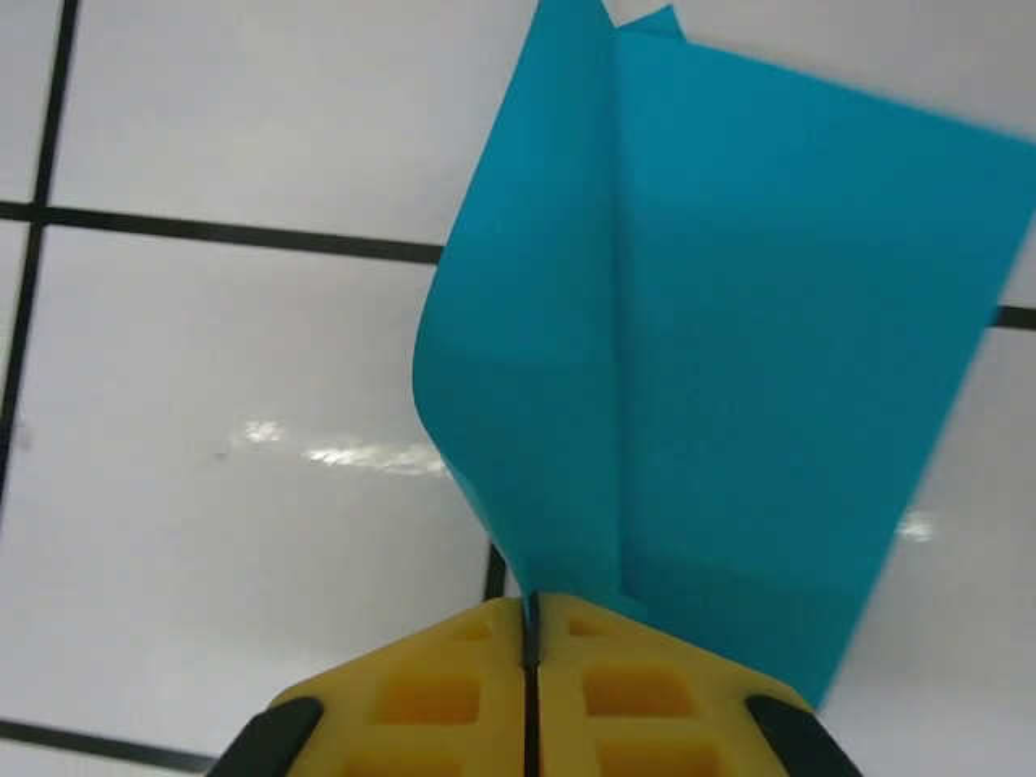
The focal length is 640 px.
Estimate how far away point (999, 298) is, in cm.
11.0
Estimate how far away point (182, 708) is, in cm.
12.0
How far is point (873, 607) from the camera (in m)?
0.110
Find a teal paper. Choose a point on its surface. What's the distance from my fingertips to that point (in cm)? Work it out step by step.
Where the fingertips would meet: pixel (531, 631), depth ≈ 9.3 cm
Teal paper: pixel (724, 267), depth ≈ 11.4 cm
Ahead = object depth - fingertip depth = 11.4 - 9.3 = 2.1 cm
Right of the fingertips ≈ 3.5 cm
Down from the fingertips ≈ -5.7 cm
Total distance = √(ahead² + right² + down²) = √(2.1² + 3.5² + (-5.7)²) = 7.0 cm
